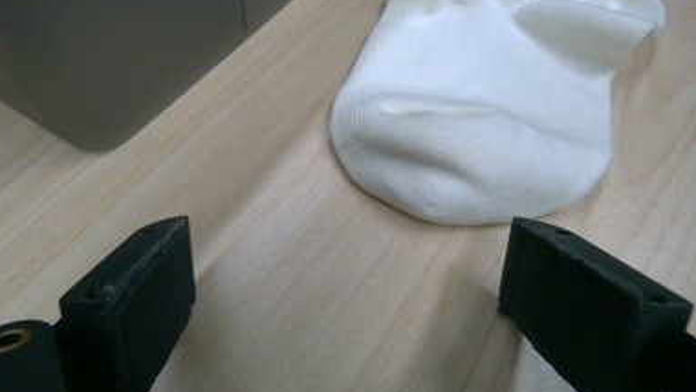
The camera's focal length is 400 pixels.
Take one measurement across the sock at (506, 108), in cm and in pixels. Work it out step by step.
True size ≈ 9.6 cm
Edges: (332, 108), (610, 108)
Apparent size = 610 - 332 = 278 px
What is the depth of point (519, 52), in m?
0.146
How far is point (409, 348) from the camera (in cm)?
9.9
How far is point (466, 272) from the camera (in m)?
0.108
